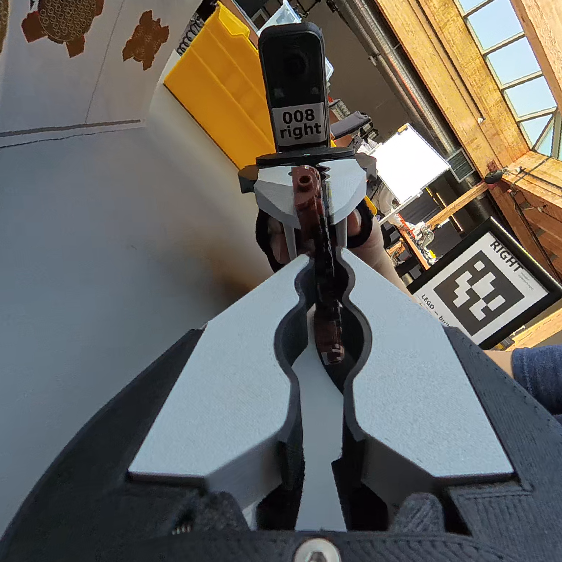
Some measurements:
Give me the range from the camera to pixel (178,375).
8.6 cm.
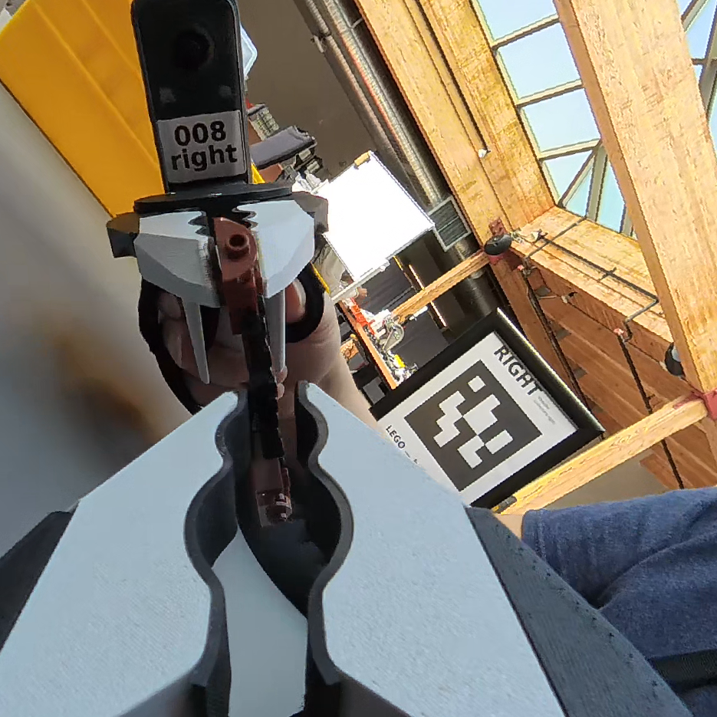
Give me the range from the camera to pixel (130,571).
7.8 cm.
